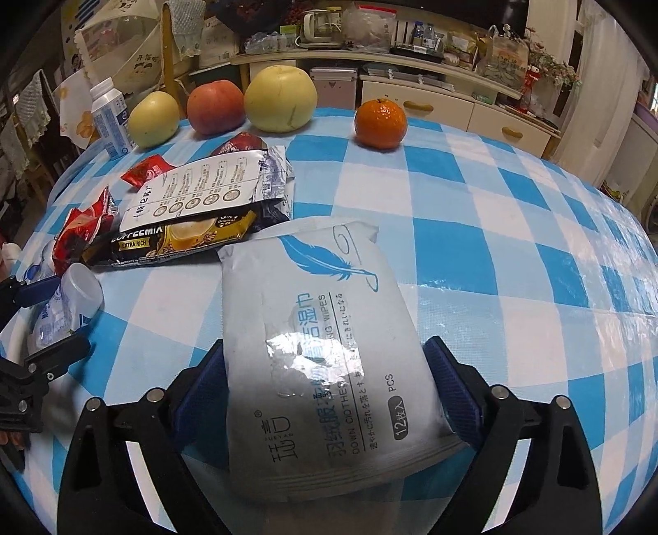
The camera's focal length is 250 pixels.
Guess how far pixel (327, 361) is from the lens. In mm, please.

92 mm.

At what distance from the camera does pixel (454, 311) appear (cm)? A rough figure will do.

13 cm.

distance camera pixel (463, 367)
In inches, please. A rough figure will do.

3 in.

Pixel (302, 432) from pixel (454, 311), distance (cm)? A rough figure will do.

10 cm.

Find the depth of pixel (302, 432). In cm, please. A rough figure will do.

8 cm.

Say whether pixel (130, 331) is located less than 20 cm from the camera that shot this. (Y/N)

Y.

